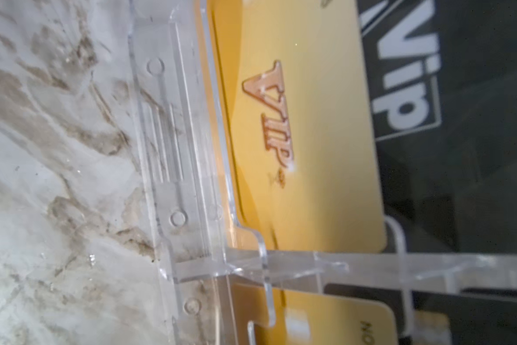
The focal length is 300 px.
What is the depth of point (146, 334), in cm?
12.9
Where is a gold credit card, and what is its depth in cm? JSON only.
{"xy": [282, 16], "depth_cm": 8.5}
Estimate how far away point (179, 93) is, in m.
0.130
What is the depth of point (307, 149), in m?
0.085
